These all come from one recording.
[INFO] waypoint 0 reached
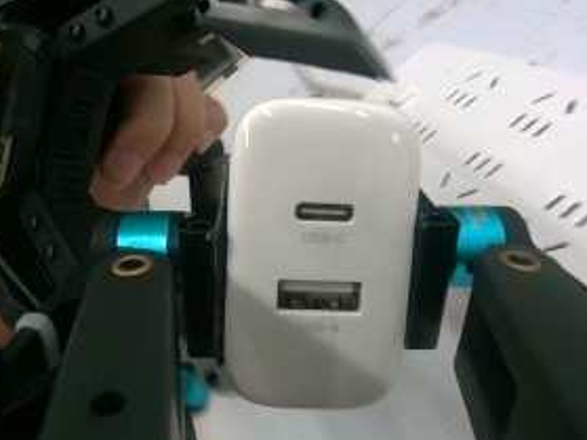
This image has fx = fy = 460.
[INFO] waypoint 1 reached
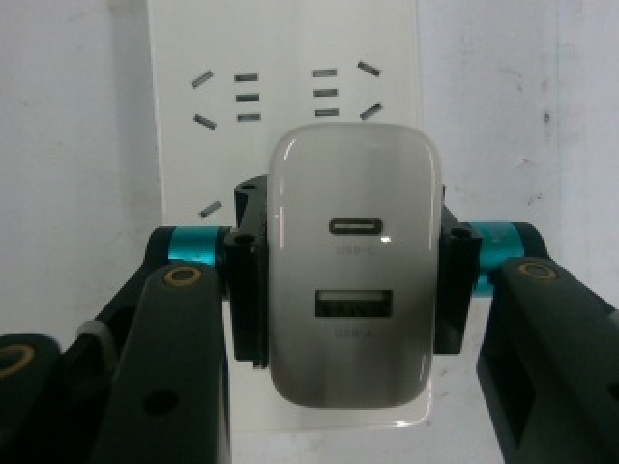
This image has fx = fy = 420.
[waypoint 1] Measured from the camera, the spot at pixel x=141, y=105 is one hundred sixty-four millimetres away.
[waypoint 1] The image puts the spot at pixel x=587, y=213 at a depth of one hundred sixty-eight millimetres.
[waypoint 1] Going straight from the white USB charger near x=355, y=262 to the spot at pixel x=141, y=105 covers one hundred twenty-four millimetres.
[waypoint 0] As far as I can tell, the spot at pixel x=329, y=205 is eighty-three millimetres from the camera.
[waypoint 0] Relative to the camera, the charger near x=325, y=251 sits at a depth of eighty-four millimetres.
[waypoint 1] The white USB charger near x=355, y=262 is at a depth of eighty-three millimetres.
